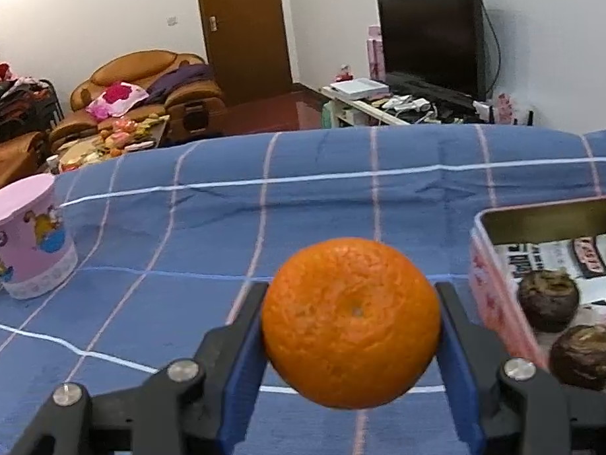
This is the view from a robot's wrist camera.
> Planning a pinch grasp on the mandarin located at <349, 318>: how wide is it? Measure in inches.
About 1.7 in, judging by the image.
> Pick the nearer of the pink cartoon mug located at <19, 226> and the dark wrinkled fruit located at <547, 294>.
Should be the dark wrinkled fruit.
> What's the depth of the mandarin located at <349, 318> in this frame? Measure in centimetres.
About 8.9 cm.
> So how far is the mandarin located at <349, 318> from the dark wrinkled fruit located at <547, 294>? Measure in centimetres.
Straight line: 15.7 cm.
